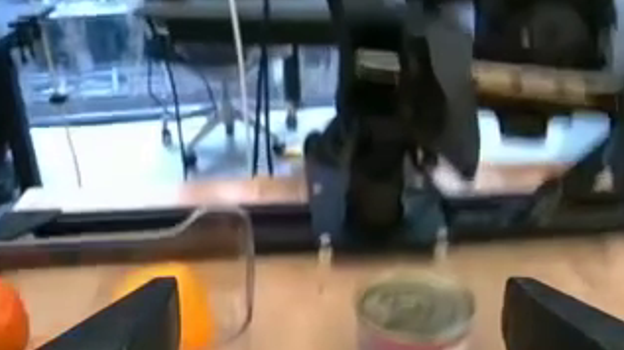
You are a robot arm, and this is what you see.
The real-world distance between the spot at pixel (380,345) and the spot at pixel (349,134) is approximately 20.8 centimetres.
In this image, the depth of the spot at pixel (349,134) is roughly 59.0 centimetres.
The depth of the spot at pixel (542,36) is 31.0 centimetres.
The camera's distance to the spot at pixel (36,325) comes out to 52.1 centimetres.
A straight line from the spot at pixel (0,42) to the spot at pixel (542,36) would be 198.6 centimetres long.
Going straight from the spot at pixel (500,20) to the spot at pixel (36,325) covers 43.3 centimetres.
